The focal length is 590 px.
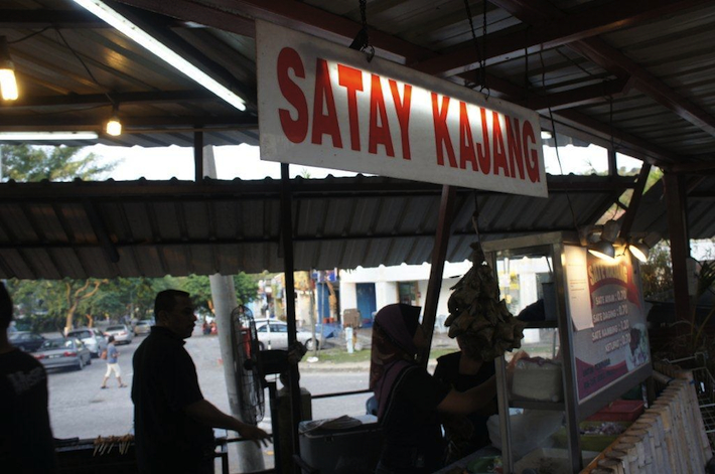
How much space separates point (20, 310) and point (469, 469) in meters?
45.0

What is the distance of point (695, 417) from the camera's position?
4723 mm

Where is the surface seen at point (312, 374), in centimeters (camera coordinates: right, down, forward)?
(-168, 516, 2225)

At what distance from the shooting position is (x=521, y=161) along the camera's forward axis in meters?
3.38

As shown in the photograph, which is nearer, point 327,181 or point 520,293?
point 520,293

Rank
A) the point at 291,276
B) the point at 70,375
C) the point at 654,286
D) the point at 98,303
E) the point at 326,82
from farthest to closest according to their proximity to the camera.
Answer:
the point at 98,303 > the point at 70,375 > the point at 654,286 > the point at 291,276 > the point at 326,82

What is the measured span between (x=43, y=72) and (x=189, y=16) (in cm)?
352

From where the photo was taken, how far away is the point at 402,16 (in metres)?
3.38

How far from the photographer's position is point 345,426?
4.97 meters

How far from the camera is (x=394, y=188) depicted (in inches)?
254

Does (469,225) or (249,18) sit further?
(469,225)

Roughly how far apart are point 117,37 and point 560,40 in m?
3.31

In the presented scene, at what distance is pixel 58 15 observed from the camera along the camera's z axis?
4.19 m

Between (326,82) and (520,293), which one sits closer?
(326,82)

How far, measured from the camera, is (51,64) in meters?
5.36

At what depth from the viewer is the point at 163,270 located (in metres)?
6.85

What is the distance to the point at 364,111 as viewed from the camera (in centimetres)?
246

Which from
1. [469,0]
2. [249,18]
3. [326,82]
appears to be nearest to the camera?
[326,82]

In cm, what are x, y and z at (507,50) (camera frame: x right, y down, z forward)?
(90, -113, 359)

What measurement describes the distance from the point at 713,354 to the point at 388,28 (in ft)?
16.4

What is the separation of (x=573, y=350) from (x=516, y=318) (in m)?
0.33

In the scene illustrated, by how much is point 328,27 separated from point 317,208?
11.6 feet

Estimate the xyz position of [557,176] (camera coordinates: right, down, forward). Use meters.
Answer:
(2.52, -0.76, 7.48)
